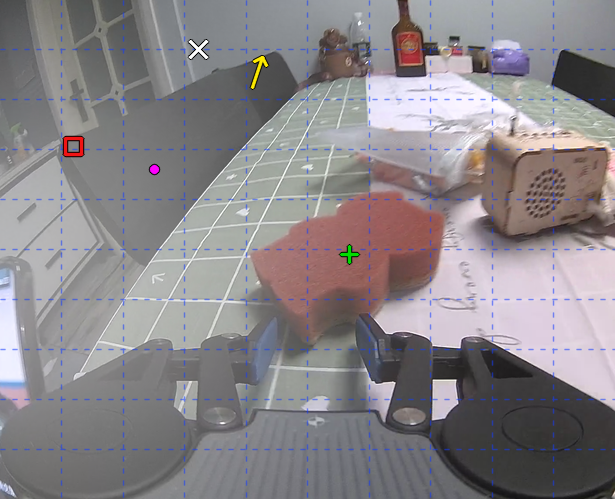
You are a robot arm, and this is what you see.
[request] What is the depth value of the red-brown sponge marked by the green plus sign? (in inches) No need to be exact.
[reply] approximately 7 in
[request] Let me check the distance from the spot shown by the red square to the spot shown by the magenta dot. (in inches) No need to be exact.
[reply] approximately 4 in
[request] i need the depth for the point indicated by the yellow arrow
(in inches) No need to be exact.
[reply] approximately 31 in
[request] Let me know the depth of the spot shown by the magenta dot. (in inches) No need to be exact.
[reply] approximately 13 in
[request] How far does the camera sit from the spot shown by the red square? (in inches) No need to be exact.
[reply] approximately 9 in
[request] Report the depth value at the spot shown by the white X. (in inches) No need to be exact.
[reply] approximately 40 in
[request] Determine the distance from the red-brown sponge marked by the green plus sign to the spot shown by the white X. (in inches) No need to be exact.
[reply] approximately 48 in
